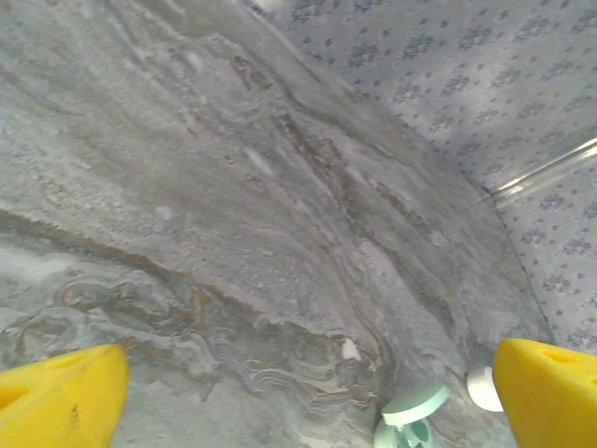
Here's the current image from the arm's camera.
Would you say the point at column 249, row 202 or the open mint charging case @ column 410, row 417 is farther from the camera? Return JSON. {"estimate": "point at column 249, row 202"}
Compute the depth of the point at column 229, row 257 in camera coordinates. (in inches) Return JSON. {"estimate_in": 10.1}
Which is nearer to us in this shot, the point at column 448, row 252 or the point at column 357, row 276? Return JSON. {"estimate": "point at column 357, row 276"}
Distance from the open mint charging case @ column 410, row 417 to the point at column 367, row 98 in inches? Return JSON. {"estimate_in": 19.1}
In this picture, how far from the camera is the point at column 369, row 20 in inches? Return JSON. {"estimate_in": 20.6}
How far is the point at column 357, row 276 located from the point at column 229, row 257 in inches? Return JSON. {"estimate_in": 5.6}
